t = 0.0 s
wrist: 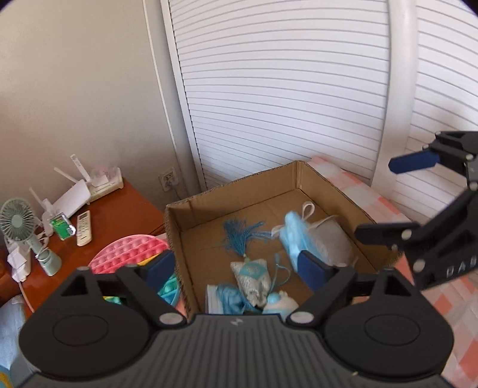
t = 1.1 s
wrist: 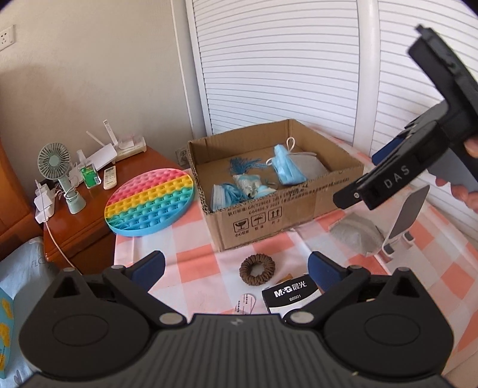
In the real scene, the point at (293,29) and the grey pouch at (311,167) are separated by four hundred forty-two millimetres, point to point.
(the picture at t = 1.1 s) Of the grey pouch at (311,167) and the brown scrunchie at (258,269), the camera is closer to the brown scrunchie.
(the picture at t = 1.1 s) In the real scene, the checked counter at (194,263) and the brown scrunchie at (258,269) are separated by ninety-one millimetres, point to point.
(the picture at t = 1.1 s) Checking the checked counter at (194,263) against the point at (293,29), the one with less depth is the checked counter at (194,263).
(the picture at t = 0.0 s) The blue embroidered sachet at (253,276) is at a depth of two hundred sixty-two millimetres.
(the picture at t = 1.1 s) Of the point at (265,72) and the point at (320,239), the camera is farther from the point at (265,72).
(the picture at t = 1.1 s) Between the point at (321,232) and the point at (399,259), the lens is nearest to the point at (399,259).
